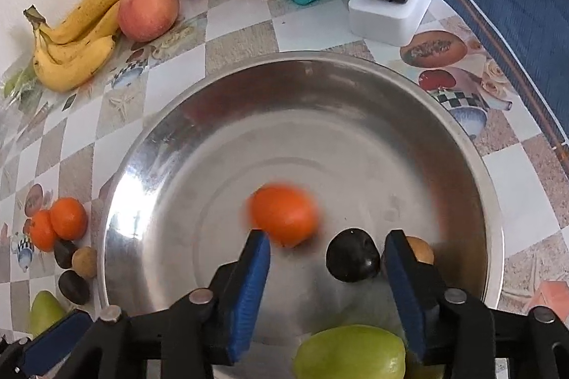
Which way does the green fruit at <350, 364> have to go in the picture to reach the dark fruit at <352, 257>? Up or down? Up
From what you can see, is the dark fruit at <352, 257> too wide to fit between fingers opened to 57 mm? No
